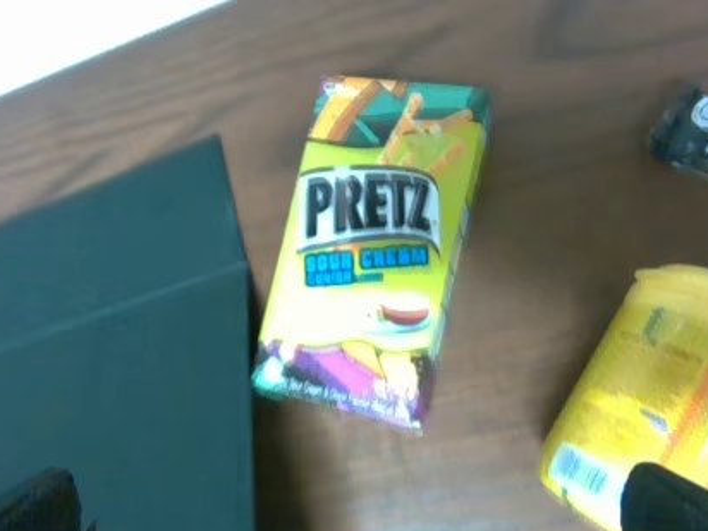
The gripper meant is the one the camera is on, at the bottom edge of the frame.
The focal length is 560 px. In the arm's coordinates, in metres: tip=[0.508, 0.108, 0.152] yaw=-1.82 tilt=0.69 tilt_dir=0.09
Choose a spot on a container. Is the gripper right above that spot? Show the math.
Container: at (700, 358)
Going straight down, the gripper lands at: (437, 460)
Gap right in the picture ≈ 0.090 m
Gap up in the picture ≈ 0.036 m
Picture right, in the arm's axes = (cos(yaw), sin(yaw)) = (cos(-1.82), sin(-1.82)) = (-0.247, -0.969)
Picture up, in the arm's axes = (-sin(yaw), cos(yaw)) = (0.969, -0.247)
Move = gap right * picture right + gap up * picture up = 0.090 * (-0.247, -0.969) + 0.036 * (0.969, -0.247) = (0.013, -0.096) m
Target = tip + move = (0.508, 0.108) + (0.013, -0.096) = (0.521, 0.012) m
Distance to move = sqrt(0.013^2 + (-0.096)^2) = 0.097 m
Lined up (within 0.02 m)? 0.097 >= 0.02, so no
